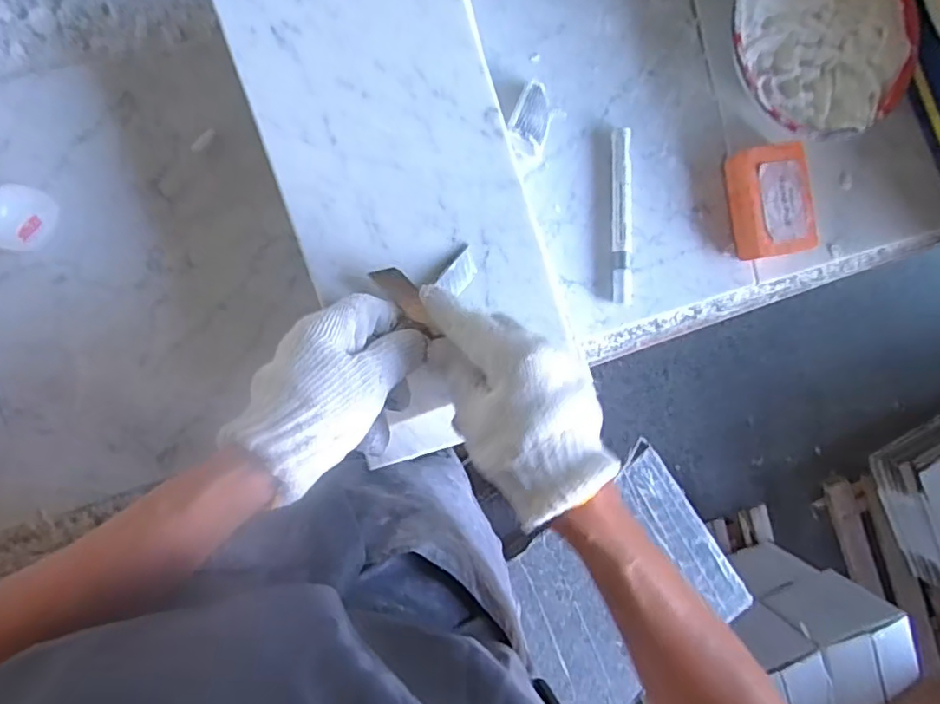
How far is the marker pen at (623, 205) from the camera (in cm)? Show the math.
Opposite edges: (622, 127), (621, 303)
Actual span parallel to the image plane ≈ 14.8 cm
Span in the image = √((622 − 621)² + (303 − 127)²) = 176 px
Focal length ≈ 580 px
Distance = focal length × actual span ÷ span in the image = 580 × 14.8 ÷ 176 = 48.8 cm
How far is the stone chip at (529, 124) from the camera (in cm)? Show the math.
Opposite edges: (539, 82), (520, 155)
Actual span parallel to the image plane ≈ 6.1 cm
Span in the image = √((539 − 520)² + (155 − 82)²) = 75 px
Distance = focal length × actual span ÷ span in the image = 580 × 6.1 ÷ 75 = 47.2 cm
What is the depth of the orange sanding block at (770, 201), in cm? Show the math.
Opposite edges: (761, 145), (779, 256)
Actual span parallel to the image plane ≈ 9.8 cm
Span in the image = √((779 − 761)² + (256 − 145)²) = 112 px
Distance = focal length × actual span ÷ span in the image = 580 × 9.8 ÷ 112 = 50.8 cm
